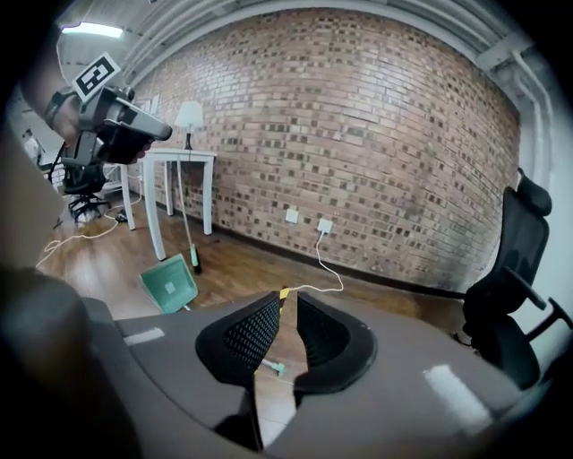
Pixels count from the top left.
Question: Camera-wise, point <222, 272> or point <175, 203>, which is closer?
Answer: Point <222, 272>

Question: Point <205, 233> from point <329, 212>, distance? I need it in inches.
Answer: Approximately 45.5 inches

Question: How far from the dustpan at <169, 283> is point <380, 272>? I need it in inches.
Answer: Approximately 56.9 inches

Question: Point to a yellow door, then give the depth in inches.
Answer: Not in frame

